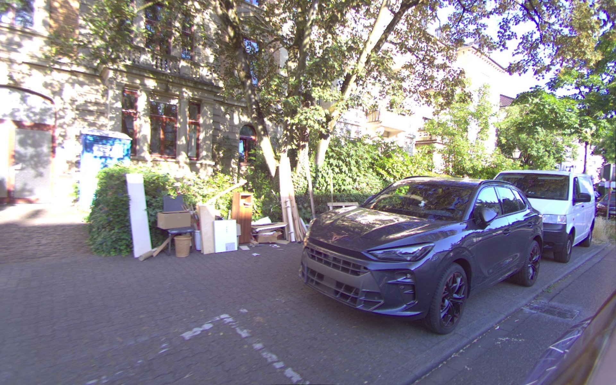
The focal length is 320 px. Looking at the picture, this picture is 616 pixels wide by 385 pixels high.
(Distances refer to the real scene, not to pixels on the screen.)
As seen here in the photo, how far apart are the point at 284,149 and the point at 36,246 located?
16.5 feet

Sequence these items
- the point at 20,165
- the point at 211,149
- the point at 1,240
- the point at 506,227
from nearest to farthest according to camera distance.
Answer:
the point at 506,227, the point at 1,240, the point at 20,165, the point at 211,149

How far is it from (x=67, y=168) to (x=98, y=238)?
7255 mm

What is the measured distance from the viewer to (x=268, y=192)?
9.23m

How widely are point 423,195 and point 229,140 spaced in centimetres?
1175

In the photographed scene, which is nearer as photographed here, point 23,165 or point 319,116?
point 319,116

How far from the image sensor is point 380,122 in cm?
1800

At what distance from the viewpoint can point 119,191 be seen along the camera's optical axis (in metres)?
5.68

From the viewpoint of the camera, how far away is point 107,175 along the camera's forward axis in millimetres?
5728

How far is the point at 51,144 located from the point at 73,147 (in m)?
0.74

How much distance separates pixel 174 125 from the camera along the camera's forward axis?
12440 mm

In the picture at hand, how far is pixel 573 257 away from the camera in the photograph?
22.8 feet

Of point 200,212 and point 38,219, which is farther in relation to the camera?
point 38,219

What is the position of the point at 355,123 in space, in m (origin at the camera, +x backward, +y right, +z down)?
(-18.23, 2.96, -3.62)

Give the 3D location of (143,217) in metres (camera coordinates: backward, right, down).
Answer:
(-5.72, -2.87, 0.49)

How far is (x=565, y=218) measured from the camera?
6426 mm

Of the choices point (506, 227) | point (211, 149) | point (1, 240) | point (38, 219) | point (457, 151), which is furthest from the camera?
point (457, 151)

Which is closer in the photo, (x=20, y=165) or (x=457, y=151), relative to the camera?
(x=20, y=165)

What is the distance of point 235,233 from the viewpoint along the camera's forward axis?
626 centimetres

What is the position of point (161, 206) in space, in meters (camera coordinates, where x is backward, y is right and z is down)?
(-5.96, -2.66, 0.32)

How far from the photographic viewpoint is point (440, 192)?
210 inches

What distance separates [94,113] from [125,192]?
24.3 feet

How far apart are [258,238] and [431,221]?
13.8 feet
